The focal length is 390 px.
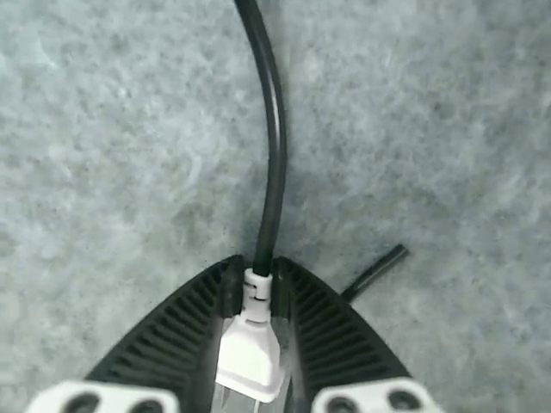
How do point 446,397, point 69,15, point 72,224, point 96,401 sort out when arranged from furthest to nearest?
point 446,397
point 72,224
point 69,15
point 96,401

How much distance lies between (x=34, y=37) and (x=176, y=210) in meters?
0.061

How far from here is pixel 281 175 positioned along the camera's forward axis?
0.372ft

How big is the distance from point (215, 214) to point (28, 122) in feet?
0.197

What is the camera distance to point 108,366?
0.081 metres

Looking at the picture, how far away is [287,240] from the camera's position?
0.127 m

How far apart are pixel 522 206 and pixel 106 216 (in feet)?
0.429

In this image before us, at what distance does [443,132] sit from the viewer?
0.377ft

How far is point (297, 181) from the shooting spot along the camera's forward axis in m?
0.120

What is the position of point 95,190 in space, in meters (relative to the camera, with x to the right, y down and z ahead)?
(-0.054, -0.004, 0.121)

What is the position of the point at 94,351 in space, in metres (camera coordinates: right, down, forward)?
(-0.064, 0.054, 0.142)

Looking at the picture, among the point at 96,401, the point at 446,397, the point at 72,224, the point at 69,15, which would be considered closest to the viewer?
the point at 96,401

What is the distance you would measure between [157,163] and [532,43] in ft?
0.365

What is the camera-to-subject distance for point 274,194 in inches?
4.53

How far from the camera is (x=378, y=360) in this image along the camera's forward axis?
8.5 centimetres

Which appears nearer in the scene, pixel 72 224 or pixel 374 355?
pixel 374 355

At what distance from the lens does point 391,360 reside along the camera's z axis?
0.085 metres

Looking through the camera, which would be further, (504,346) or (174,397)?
(504,346)

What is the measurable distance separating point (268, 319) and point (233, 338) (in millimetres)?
13

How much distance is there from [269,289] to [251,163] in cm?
4.0

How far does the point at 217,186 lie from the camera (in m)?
0.120

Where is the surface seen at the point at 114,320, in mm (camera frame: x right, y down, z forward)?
(-55, 41, 137)

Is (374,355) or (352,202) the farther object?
(352,202)
